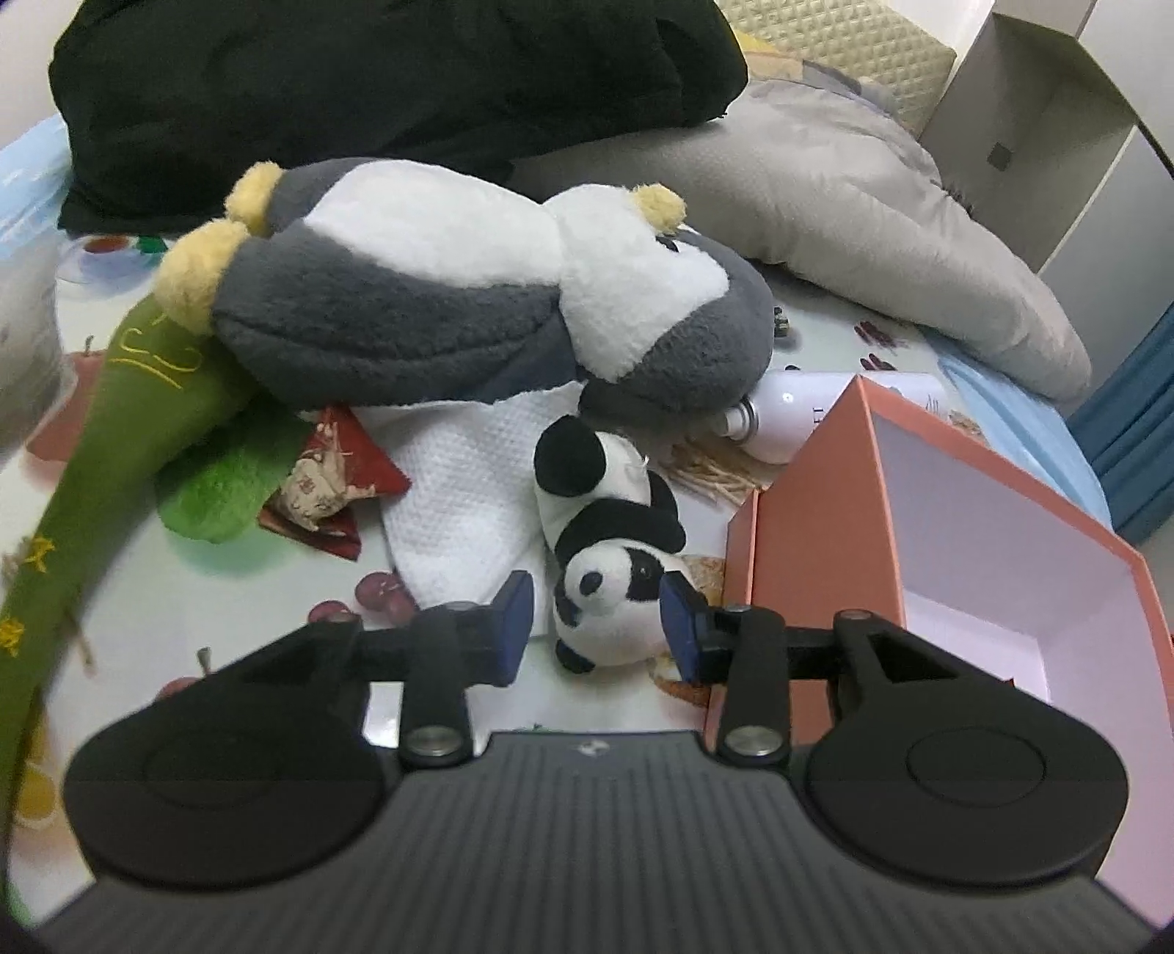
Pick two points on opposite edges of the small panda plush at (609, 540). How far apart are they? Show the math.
Actual span: about 5.7 cm
Edges: (548, 549), (686, 531)
Span in pixels = sqrt((686 - 548)^2 + (549 - 531)^2) = 139 px
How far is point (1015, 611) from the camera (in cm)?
29.5
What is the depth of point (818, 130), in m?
0.759
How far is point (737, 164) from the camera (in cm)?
39.6
